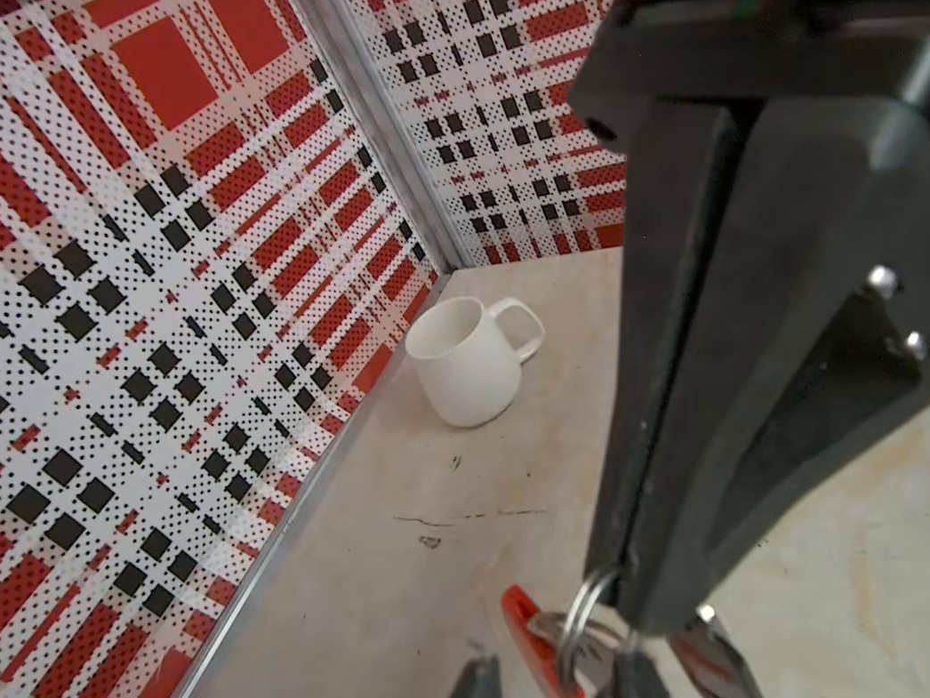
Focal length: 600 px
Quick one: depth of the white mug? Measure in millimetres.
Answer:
541
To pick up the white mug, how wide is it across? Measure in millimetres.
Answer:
134
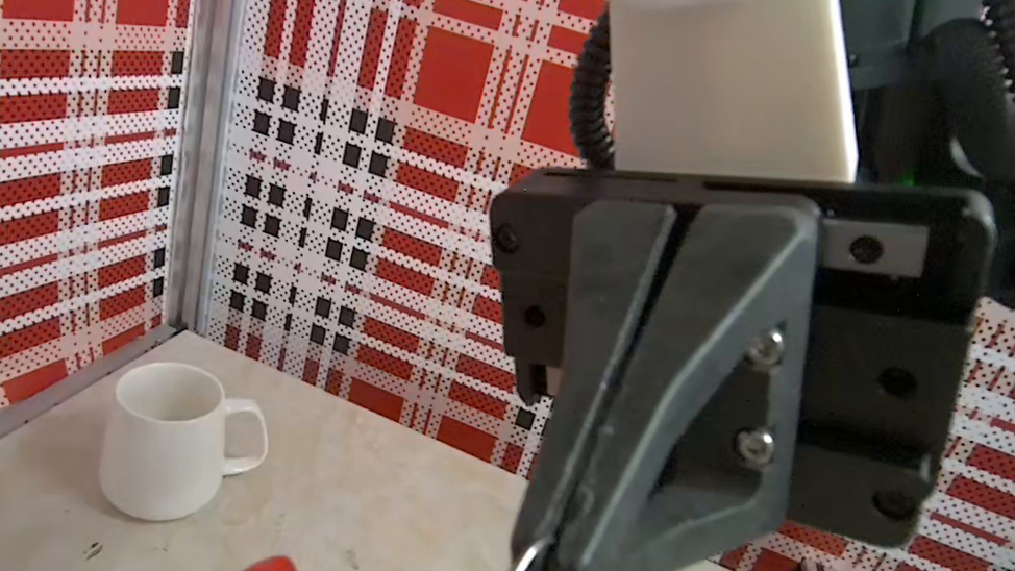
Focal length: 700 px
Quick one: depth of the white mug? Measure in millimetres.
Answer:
518
